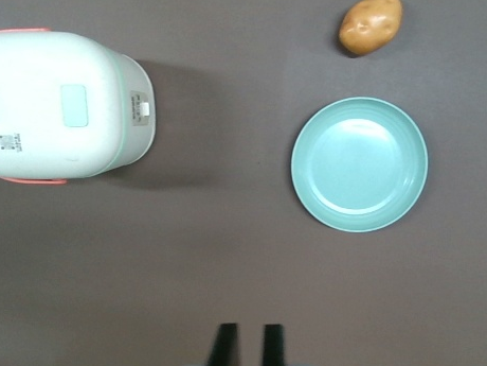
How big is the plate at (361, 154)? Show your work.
Real size ~ 19.7 cm
Edges: (291, 164), (427, 164)
Apparent size = 427 - 291 = 136 px
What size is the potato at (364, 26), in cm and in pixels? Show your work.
Real size ~ 8.8 cm
Edges: (340, 39), (402, 8)
Apparent size = sqrt((402 - 340)**2 + (39 - 8)**2) = 69 px
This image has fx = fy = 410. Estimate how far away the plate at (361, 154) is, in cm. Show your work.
Depth = focal length * real size / apparent size = 410 * 19.7 / 136 = 59.4 cm
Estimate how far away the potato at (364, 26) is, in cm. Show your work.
Depth = focal length * real size / apparent size = 410 * 8.8 / 69 = 52.3 cm
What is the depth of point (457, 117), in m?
0.601
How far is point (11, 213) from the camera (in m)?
0.647
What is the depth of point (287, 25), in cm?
58.7
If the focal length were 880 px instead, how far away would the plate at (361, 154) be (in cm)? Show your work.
Depth = focal length * real size / apparent size = 880 * 19.7 / 136 = 127.5 cm
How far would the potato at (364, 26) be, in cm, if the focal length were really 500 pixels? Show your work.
Depth = focal length * real size / apparent size = 500 * 8.8 / 69 = 63.8 cm
